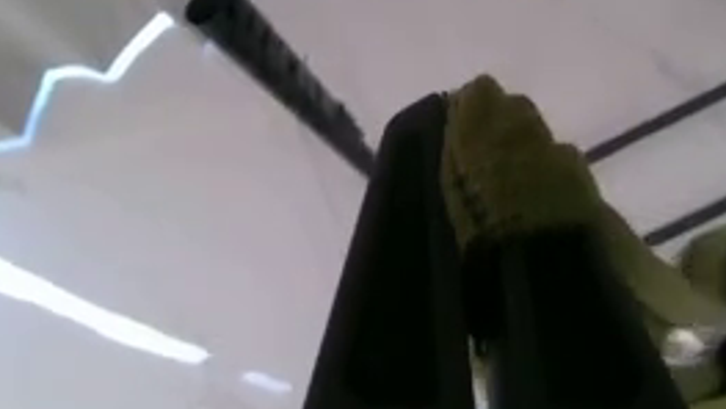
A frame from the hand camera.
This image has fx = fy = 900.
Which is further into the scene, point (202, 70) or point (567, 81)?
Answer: point (202, 70)
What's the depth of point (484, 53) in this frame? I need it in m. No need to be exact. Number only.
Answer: 1.3
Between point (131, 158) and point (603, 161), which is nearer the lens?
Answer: point (603, 161)
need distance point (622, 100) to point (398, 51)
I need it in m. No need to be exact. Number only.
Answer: 0.4
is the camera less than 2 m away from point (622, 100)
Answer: Yep.
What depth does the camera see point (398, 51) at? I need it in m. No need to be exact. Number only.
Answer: 1.4
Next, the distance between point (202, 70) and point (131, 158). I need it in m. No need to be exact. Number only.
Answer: 0.2
